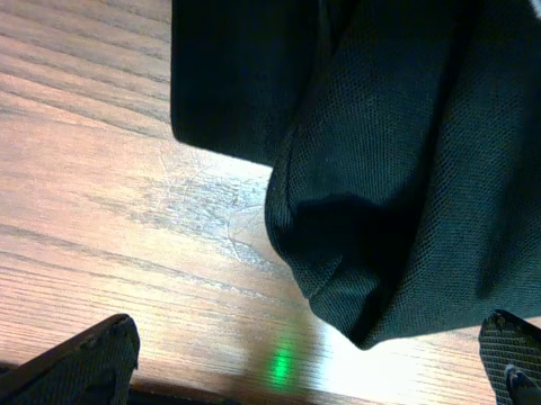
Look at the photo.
- wrist cam up-down from the gripper's centerline to the dark fabric located at (468, 144): 40 mm up.
- lateral correction for the dark fabric located at (468, 144): 49 mm right.
- end effector to the dark fabric located at (468, 144) axial: 36 mm.
